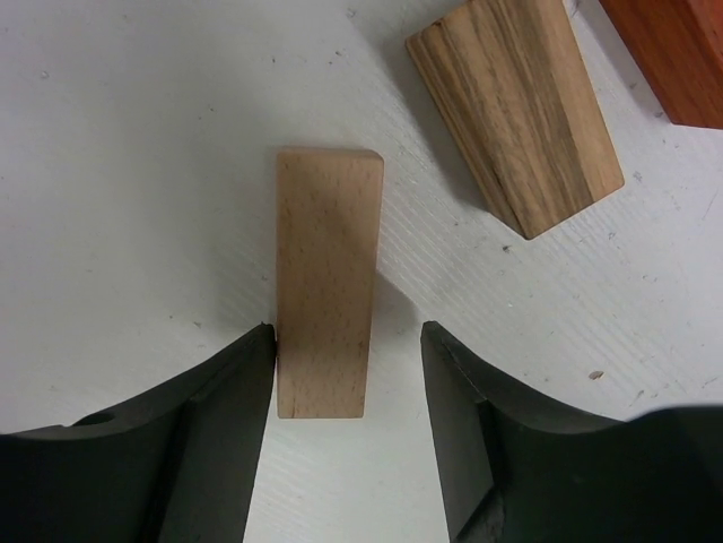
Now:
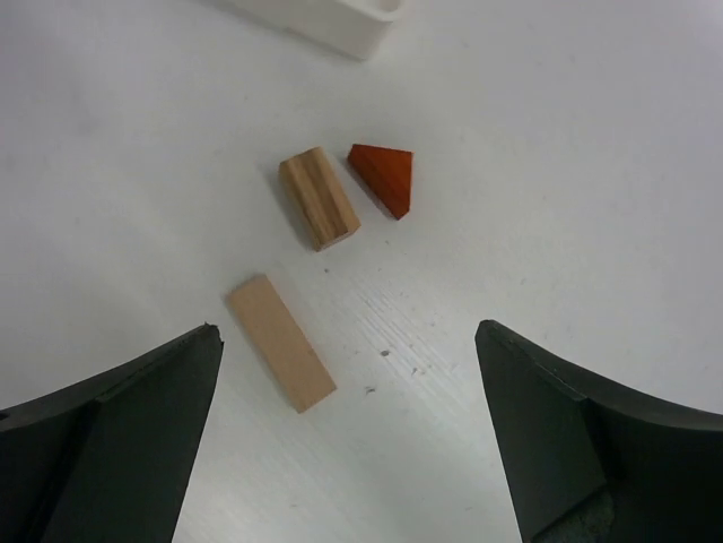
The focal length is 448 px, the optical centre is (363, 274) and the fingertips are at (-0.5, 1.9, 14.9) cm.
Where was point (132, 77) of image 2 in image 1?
out of view
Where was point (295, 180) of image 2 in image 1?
[472, 80]
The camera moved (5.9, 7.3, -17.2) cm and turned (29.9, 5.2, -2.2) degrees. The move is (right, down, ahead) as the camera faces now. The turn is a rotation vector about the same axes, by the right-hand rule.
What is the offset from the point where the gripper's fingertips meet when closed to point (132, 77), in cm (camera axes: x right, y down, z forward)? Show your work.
In image 1: out of view, so can't triangulate
Estimated depth ~ 30.2 cm
Right of the camera ~ -15.8 cm
Down from the camera ~ -13.5 cm
Offset = (right, down, depth) - fingertips = (-15.8, -13.5, 30.2) - (-0.5, 1.9, 14.9) = (-15.3, -15.4, 15.3) cm
If I closed now, would that point be between the fingertips? no
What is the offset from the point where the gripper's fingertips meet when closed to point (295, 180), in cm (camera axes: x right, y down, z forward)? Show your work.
In image 1: (472, 80)
Lens distortion: small
Corrected for the turn = (472, 80) rotated by (-29.9, -5.2, 2.2) degrees = (425, 329)
Disparity in y = 329 - 180 = 149 px
Pixels from centre = 329 - 274 = 55 px
Depth = (focal length * move down - pixels from centre * move ahead) / disparity = (448 * 7.3 - 55 * (-17.2)) / 149 = (3270.4 - (-946)) / 149 = 4216.4 / 149 = 28.3 cm
Right of the camera = (x - centre x) * depth / focal length = (295 - 363) * 28.3 / 448 = -4.3 cm
Down from the camera = (y - centre y) * depth / focal length = (180 - 274) * 28.3 / 448 = -5.9 cm
Offset = (right, down, depth) - fingertips = (-4.3, -5.9, 28.3) - (-0.5, 1.9, 14.9) = (-3.8, -7.8, 13.4) cm
If I closed now, would that point be between the fingertips? no
